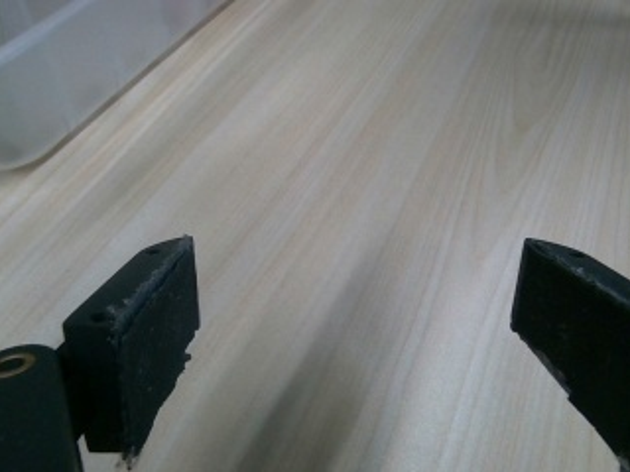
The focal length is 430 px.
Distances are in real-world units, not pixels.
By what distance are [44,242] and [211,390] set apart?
7.3cm

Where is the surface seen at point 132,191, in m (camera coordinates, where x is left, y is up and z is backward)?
(0.065, 0.016, -0.153)

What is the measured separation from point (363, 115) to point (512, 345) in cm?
11.4

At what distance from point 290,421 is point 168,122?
120 mm

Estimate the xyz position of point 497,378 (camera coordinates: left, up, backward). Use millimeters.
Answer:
(-63, -50, -148)

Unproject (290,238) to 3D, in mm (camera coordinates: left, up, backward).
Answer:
(9, -1, -157)

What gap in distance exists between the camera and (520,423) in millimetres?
142

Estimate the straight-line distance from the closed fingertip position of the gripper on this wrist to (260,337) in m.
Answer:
0.047

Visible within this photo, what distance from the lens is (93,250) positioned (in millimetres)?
140

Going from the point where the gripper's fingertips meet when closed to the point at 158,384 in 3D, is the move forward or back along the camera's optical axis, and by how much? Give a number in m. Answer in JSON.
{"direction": "back", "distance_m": 0.037}

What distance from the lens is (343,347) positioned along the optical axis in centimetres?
14.2

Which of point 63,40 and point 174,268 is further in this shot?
point 63,40

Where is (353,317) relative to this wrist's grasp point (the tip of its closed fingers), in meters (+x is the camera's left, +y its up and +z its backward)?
(-0.002, -0.022, -0.036)

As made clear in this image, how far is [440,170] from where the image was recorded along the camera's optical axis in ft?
0.613

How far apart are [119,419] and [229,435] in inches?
2.61

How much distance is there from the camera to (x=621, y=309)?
2.66 inches

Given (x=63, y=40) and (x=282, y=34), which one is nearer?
(x=63, y=40)

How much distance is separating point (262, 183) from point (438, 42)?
0.449ft

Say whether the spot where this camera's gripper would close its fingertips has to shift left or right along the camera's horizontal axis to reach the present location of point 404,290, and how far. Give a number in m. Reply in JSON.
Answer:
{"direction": "right", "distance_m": 0.022}

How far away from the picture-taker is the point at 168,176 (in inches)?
6.25

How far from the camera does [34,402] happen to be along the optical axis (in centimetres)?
5.4

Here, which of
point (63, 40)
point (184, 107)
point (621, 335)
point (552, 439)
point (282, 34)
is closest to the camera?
point (621, 335)

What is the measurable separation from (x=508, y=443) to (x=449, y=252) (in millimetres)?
69

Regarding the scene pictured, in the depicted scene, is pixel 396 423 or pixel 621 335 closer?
pixel 621 335

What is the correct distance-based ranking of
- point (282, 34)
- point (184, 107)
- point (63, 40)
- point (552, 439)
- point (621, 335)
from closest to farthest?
point (621, 335) < point (63, 40) < point (552, 439) < point (184, 107) < point (282, 34)

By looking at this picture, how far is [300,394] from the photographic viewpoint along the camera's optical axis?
0.133 metres

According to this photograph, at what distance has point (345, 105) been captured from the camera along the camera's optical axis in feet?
0.635
